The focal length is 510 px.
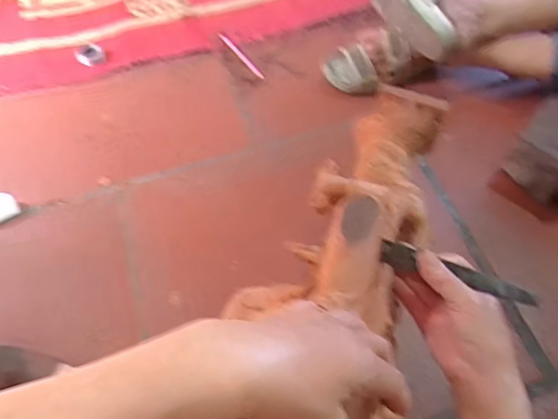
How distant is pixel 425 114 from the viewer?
2.093ft

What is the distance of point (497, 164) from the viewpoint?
836 millimetres

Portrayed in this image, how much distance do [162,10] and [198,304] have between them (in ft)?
2.331

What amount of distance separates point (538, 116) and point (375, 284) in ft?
1.733

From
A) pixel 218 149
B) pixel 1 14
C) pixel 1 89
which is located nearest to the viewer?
pixel 218 149

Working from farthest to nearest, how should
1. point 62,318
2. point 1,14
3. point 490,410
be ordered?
point 1,14
point 62,318
point 490,410

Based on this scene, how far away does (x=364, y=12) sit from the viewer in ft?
3.578

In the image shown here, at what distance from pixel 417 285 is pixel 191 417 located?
1.014 feet

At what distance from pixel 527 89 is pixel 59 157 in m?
0.863

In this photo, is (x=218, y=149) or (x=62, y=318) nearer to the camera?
(x=62, y=318)

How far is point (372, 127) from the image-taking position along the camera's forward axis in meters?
0.641

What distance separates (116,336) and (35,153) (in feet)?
1.367

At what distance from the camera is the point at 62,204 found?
87.4cm

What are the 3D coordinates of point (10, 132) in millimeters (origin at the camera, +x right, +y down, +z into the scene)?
(-514, -147, 970)

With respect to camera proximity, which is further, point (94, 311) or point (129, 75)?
point (129, 75)

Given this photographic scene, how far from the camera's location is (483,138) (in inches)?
33.02

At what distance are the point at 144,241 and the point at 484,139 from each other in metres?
0.586

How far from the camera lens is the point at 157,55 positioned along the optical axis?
41.55 inches

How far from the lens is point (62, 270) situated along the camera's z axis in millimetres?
809

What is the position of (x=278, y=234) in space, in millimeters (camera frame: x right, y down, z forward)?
(-1, 38, 772)

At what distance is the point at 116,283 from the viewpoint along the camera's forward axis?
0.797m

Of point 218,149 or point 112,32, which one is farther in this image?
point 112,32

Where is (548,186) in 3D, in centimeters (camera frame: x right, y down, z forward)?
(41.4, -3.5, 77.6)
